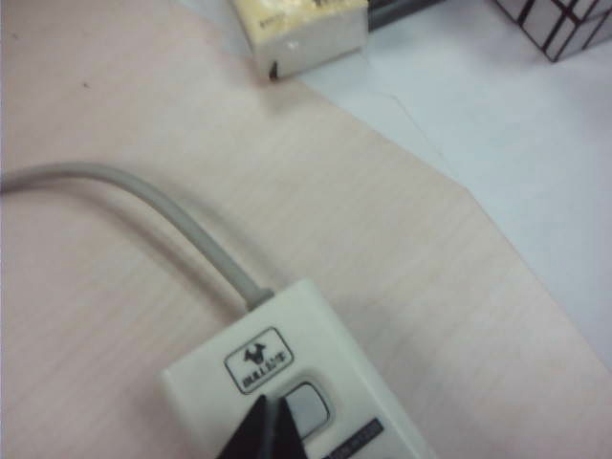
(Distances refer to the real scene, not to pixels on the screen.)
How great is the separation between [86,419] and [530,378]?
0.16 m

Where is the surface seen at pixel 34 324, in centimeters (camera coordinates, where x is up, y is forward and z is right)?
(-3.6, 16.8, -10.7)

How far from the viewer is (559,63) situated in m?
0.22

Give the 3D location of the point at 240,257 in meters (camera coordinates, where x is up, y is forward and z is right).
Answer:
(-0.011, 0.178, -0.030)

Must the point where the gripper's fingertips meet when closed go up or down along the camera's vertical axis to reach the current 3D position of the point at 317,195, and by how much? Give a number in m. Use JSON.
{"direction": "up", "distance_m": 0.053}

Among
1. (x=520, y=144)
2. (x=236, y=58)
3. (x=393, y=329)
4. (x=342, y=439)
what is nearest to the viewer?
(x=342, y=439)

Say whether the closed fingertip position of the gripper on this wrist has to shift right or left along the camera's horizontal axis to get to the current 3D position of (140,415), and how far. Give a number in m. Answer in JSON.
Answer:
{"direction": "left", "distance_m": 0.053}

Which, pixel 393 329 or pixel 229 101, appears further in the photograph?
pixel 229 101

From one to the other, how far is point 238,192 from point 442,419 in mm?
120

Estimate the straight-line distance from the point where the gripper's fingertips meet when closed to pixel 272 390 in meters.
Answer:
0.03

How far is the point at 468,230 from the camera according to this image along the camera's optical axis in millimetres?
183

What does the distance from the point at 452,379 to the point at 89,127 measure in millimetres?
191

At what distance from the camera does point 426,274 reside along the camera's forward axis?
17.5cm

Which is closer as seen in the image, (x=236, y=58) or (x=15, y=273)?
(x=15, y=273)

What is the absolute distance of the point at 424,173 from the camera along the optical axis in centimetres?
19.4

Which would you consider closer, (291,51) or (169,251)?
(169,251)

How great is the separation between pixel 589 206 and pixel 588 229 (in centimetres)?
1.2

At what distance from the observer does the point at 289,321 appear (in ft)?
0.44

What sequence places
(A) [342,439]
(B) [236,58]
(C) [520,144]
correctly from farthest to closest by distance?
(B) [236,58] → (C) [520,144] → (A) [342,439]

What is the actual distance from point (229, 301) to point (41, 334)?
71 mm

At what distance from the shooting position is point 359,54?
8.66 inches

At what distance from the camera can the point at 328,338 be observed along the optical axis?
13.2 centimetres

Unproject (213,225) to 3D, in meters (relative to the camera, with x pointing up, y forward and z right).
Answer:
(0.002, 0.184, -0.043)

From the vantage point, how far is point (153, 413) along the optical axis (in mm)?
155

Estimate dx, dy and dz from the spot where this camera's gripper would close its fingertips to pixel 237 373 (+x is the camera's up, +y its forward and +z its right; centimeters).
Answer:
(-0.4, 3.3, -1.3)

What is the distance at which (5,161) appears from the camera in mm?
196

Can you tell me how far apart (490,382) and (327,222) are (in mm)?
87
